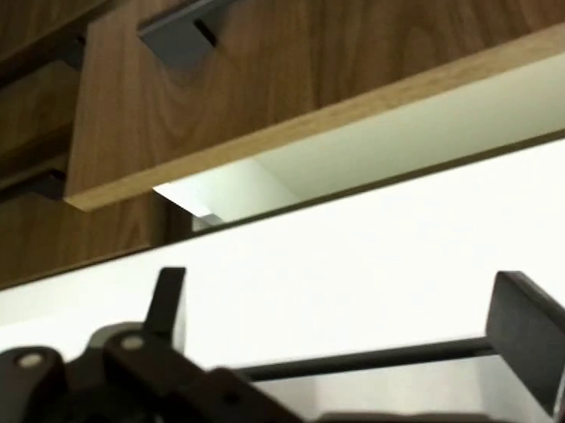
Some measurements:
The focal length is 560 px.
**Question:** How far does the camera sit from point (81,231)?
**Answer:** 0.461 metres

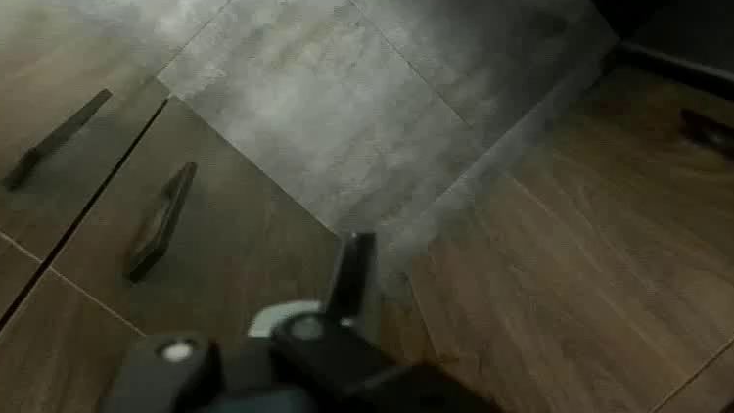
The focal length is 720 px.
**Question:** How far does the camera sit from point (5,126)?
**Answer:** 0.590 metres

